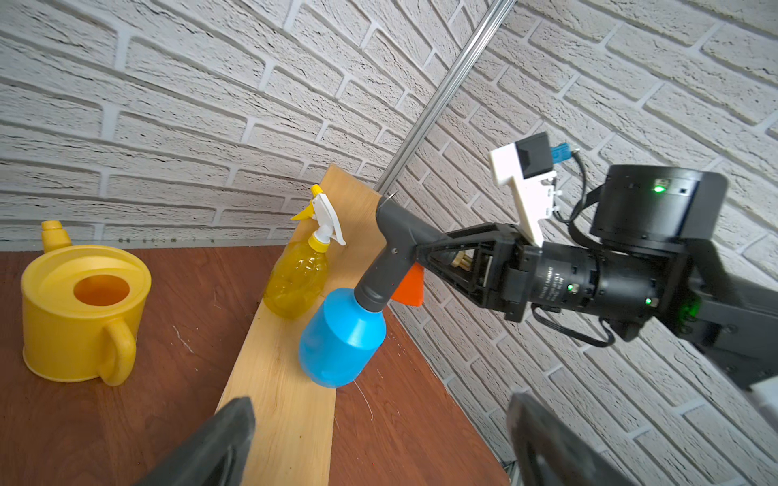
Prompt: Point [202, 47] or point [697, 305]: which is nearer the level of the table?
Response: point [202, 47]

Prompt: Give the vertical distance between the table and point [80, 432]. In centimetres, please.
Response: 0.0

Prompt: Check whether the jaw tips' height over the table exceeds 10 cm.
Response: yes

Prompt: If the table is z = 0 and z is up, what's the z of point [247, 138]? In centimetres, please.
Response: 22.1

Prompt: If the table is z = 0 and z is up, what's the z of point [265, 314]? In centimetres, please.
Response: 7.3

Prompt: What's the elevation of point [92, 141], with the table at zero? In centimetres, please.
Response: 15.9

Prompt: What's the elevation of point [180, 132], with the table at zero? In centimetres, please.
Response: 20.2

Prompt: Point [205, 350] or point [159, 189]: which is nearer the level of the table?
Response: point [205, 350]

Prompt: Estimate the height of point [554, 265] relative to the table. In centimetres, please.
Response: 40.8

